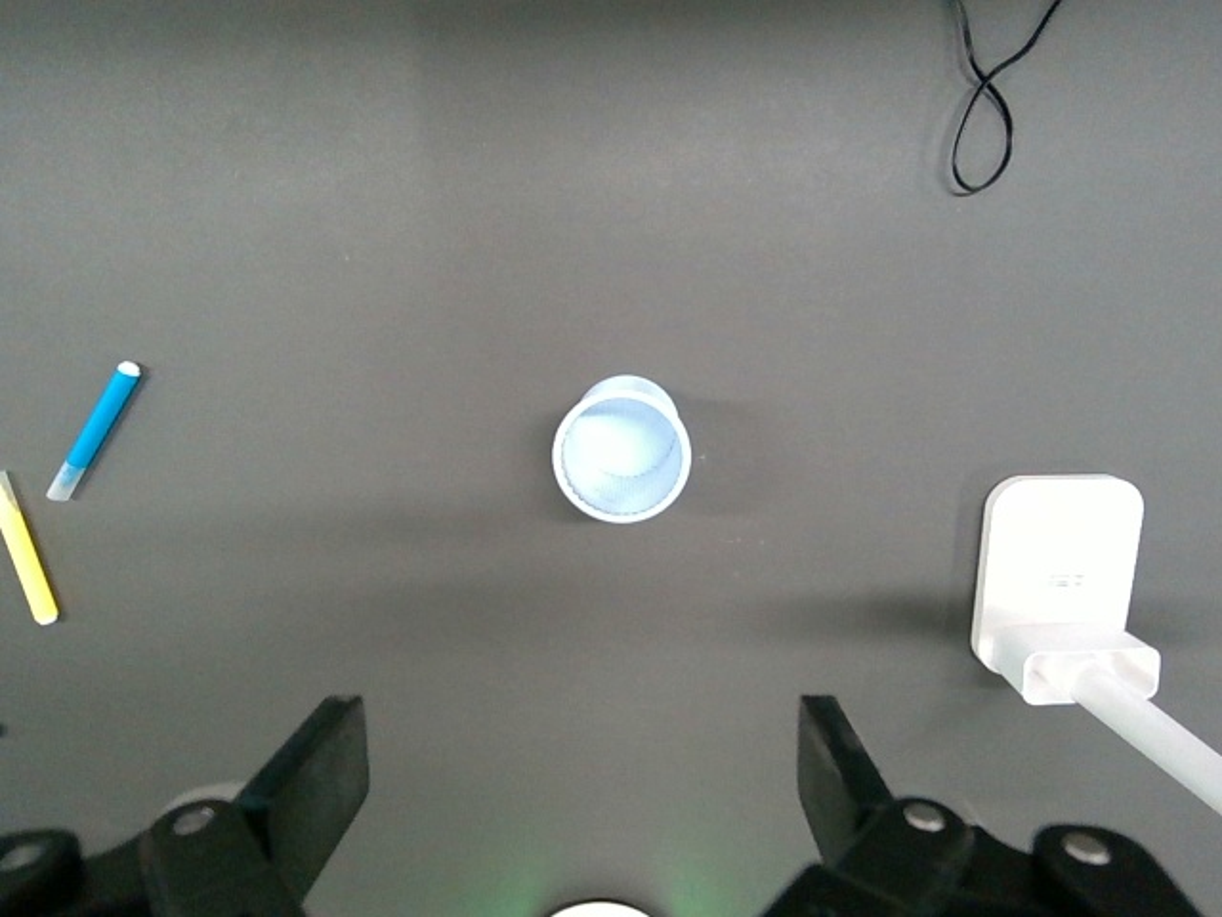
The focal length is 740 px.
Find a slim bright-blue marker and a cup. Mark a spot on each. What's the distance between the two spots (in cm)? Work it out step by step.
Slim bright-blue marker: at (117, 392), depth ≈ 56.9 cm
Cup: at (621, 453), depth ≈ 57.2 cm
Offset in the image plane ≈ 39.4 cm
Depth offset = 57.2 - 56.9 = 0.3 cm
Total distance = √(offset in the image plane² + depth offset²) = √(39.4² + 0.3²) = 39.4 cm
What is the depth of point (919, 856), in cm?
9.6
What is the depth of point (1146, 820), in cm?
65.7
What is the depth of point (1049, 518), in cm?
57.1
